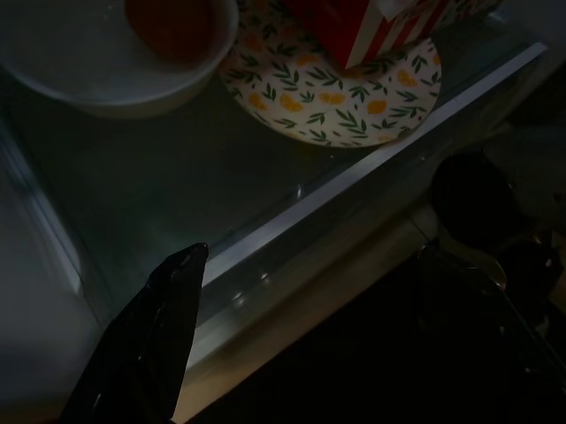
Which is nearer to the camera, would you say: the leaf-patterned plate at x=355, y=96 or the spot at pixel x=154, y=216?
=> the spot at pixel x=154, y=216
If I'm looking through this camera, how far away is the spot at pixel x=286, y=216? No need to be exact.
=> 241mm
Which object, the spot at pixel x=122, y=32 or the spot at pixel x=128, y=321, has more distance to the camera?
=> the spot at pixel x=122, y=32
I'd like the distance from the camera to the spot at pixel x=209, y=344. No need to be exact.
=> 396mm
